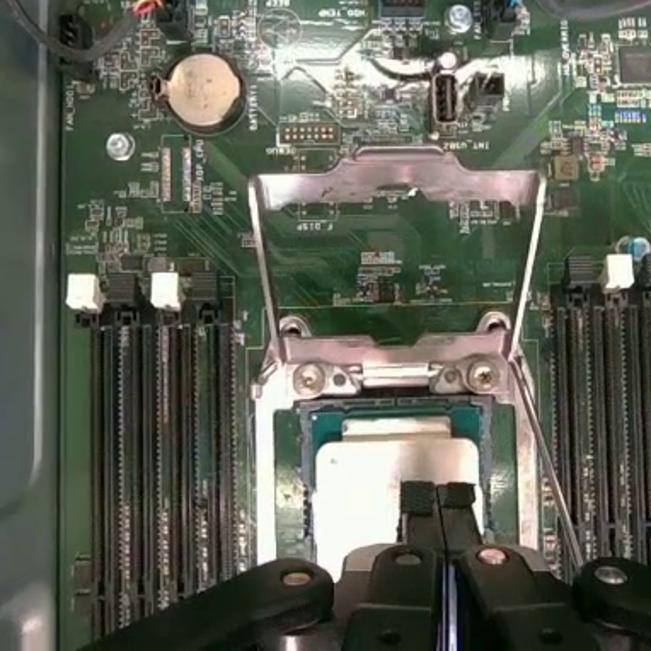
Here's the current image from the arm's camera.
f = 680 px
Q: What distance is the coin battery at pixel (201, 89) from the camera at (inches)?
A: Estimated at 7.1 inches.
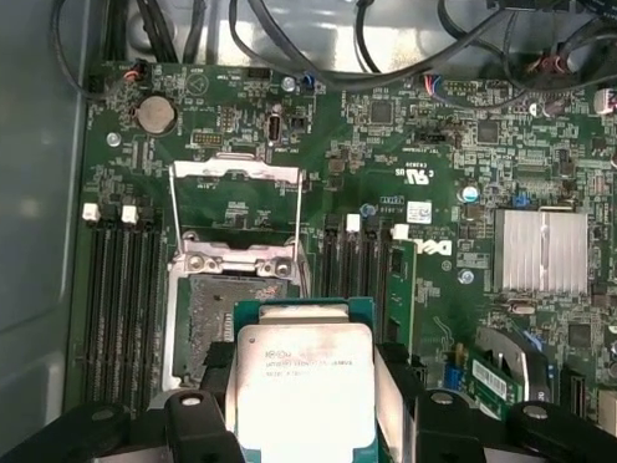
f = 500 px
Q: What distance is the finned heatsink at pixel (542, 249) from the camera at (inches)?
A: Estimated at 9.9 inches.
